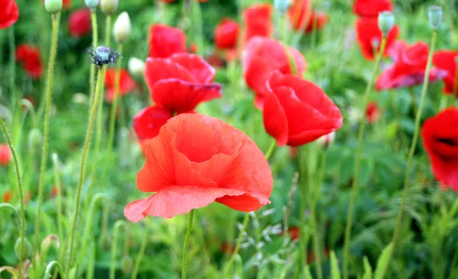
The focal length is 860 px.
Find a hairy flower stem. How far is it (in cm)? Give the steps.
Position in the image: (46, 130)
Endpoints: (35, 265), (56, 14)
Size in the image = √((56 − 35)² + (265 − 14)²) = 252 px
Real size ≈ 13.6 cm
Distance = focal length × real size ÷ size in the image = 860 × 13.6 ÷ 252 = 46.4 cm
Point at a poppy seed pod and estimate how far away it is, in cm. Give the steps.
Position in the image: (122, 27)
Endpoints: (120, 42), (124, 11)
Size in the image = √((124 − 120)² + (42 − 11)²) = 31 px
Real size ≈ 2.0 cm
Distance = focal length × real size ÷ size in the image = 860 × 2.0 ÷ 31 = 55.5 cm
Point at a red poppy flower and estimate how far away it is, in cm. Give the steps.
Position in the image: (201, 170)
Endpoints: (137, 177), (266, 161)
Size in the image = √((266 − 137)² + (177 − 161)²) = 130 px
Real size ≈ 6.6 cm
Distance = focal length × real size ÷ size in the image = 860 × 6.6 ÷ 130 = 43.7 cm
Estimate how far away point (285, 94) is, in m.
0.50
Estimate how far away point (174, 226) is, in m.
0.74
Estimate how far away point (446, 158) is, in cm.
63.4
